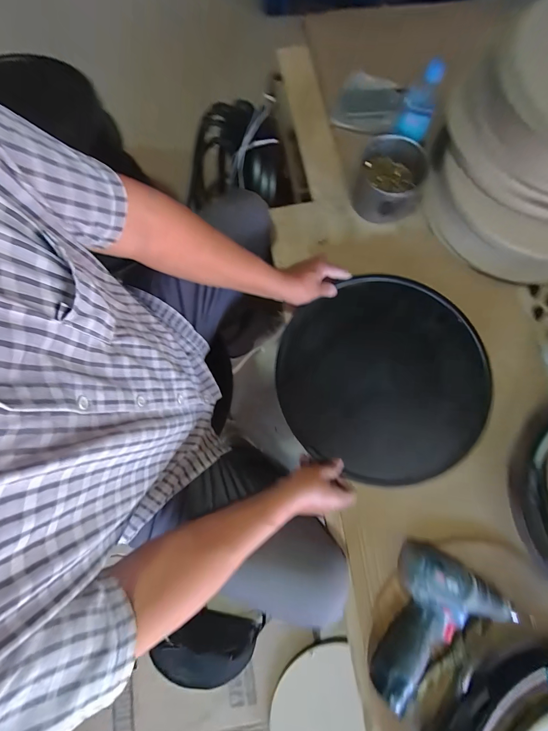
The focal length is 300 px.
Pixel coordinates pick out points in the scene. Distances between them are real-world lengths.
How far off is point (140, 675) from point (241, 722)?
0.957 ft

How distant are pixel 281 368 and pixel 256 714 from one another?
3.066 ft

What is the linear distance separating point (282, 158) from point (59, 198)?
57.3 centimetres

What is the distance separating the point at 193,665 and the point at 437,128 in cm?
137.8

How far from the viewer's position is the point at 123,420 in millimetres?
304

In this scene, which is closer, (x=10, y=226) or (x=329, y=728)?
(x=10, y=226)

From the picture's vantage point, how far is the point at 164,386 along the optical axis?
14.95 inches

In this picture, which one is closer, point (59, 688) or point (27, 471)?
point (27, 471)

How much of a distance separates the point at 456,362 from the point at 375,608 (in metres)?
0.446

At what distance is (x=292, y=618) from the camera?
1.340 ft

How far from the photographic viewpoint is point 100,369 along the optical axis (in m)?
0.295

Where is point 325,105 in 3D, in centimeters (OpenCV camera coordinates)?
(12.8, -64.0, 73.0)

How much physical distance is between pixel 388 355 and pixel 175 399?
0.368m

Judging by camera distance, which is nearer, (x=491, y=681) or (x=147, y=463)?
(x=147, y=463)

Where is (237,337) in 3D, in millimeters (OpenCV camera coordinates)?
(-106, -81, 855)

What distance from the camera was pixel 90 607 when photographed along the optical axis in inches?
10.01

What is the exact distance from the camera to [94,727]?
77.1 centimetres

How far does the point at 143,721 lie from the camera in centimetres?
77.4

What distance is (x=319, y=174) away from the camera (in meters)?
0.708

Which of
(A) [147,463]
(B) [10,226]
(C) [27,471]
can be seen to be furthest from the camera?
(A) [147,463]

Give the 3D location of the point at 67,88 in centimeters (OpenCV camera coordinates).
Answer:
(-49.8, -67.0, 71.6)

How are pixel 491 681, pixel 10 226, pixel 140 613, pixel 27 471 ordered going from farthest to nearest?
pixel 491 681 → pixel 140 613 → pixel 10 226 → pixel 27 471

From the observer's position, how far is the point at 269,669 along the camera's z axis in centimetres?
80.4
